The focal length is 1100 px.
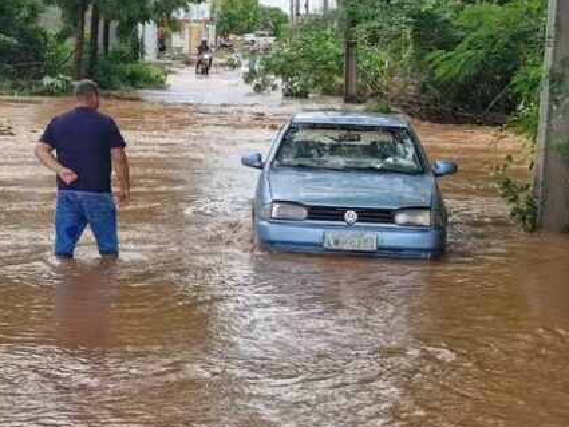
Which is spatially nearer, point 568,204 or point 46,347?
point 46,347

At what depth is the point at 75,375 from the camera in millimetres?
6193

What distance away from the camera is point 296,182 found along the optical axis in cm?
979

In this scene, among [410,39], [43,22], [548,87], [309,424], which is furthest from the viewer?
[43,22]

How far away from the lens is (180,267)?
374 inches

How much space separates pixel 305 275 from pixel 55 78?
27.8 metres

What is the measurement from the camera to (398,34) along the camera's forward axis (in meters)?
28.2

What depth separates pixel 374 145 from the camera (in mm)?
10703

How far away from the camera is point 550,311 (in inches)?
329

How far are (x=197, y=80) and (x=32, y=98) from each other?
59.7 ft

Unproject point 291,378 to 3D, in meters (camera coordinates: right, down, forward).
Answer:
(0.04, 0.93, 6.32)

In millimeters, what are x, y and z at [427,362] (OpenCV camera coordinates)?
(864, 898, 6803)

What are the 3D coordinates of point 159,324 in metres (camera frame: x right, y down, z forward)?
(-0.85, 0.75, 7.50)

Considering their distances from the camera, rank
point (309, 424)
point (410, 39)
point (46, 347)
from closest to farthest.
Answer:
point (309, 424) < point (46, 347) < point (410, 39)

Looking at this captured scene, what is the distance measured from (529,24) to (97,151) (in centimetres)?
650

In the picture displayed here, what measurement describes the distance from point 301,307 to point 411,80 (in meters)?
21.5

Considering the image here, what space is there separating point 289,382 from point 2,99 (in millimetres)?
27004

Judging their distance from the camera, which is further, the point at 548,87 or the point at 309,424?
the point at 548,87

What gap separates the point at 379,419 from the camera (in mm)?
5634

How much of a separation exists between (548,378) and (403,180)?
367cm

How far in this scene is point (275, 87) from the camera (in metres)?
38.5

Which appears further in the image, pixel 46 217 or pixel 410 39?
pixel 410 39

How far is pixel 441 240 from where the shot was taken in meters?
9.67
